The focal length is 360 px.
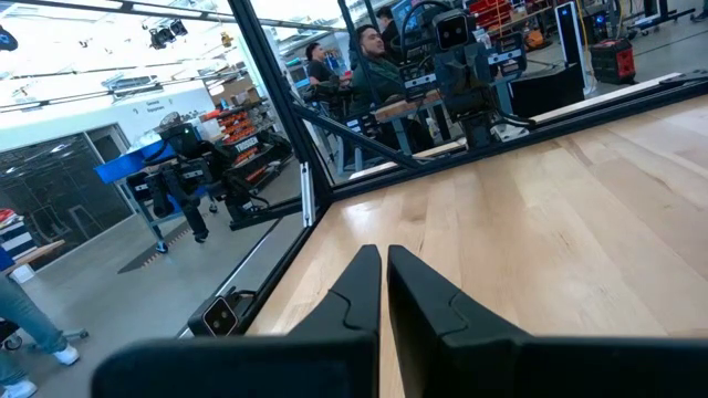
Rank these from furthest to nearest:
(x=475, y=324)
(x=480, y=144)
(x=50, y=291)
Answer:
(x=50, y=291) → (x=480, y=144) → (x=475, y=324)

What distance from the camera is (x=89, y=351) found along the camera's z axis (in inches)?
99.34

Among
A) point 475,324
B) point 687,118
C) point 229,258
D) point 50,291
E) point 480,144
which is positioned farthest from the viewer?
point 50,291

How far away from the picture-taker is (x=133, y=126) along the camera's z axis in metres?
5.04

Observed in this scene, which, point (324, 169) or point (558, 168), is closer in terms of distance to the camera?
point (558, 168)

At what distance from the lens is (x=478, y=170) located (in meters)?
0.66

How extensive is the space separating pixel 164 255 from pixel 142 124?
7.344 feet

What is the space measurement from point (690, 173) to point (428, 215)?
1.039 ft

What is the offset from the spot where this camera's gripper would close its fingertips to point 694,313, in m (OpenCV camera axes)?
(0.235, 0.063, 0.143)

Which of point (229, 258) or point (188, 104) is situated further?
point (188, 104)

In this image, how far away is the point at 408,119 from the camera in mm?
2067

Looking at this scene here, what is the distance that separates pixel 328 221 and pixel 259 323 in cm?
29.1

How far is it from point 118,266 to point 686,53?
6.36 meters

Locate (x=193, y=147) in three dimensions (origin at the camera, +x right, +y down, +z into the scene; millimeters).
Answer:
(-422, -137, 948)

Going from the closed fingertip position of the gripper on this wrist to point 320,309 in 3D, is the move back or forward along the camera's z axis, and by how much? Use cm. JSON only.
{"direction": "back", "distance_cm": 4.5}

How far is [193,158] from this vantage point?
0.94m

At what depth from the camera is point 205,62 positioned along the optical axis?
17.695 feet

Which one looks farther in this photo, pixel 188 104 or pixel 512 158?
pixel 188 104

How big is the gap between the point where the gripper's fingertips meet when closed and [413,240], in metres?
0.41

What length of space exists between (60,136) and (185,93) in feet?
5.58

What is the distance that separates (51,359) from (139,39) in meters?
4.30

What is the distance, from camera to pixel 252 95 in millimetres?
5133

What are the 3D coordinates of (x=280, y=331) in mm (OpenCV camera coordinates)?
(-86, 160, 430)

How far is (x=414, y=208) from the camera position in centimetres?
61.2

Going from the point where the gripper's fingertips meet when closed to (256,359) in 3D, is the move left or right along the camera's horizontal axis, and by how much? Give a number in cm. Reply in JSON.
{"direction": "left", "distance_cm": 2.0}

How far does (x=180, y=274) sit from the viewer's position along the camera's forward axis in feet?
10.61

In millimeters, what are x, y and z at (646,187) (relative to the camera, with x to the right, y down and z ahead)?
(344, -14, 410)
